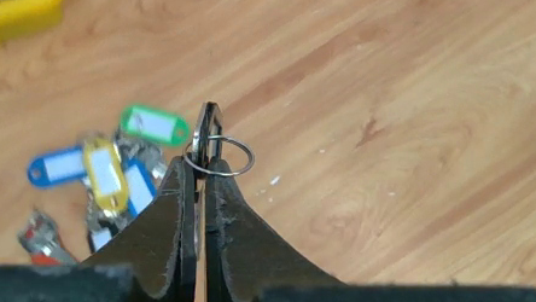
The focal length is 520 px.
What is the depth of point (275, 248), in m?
0.085
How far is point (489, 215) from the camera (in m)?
0.346
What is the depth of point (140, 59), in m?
0.375
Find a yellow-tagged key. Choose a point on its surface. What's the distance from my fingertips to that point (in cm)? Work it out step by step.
Where the fingertips would meet: at (200, 169), depth ≈ 14.9 cm
Yellow-tagged key: at (100, 157), depth ≈ 34.5 cm
Ahead = object depth - fingertip depth = 34.5 - 14.9 = 19.6 cm
Right of the fingertips ≈ -6.7 cm
Down from the fingertips ≈ 1.6 cm
Straight-line distance = √(ahead² + right² + down²) = √(19.6² + (-6.7)² + 1.6²) = 20.8 cm
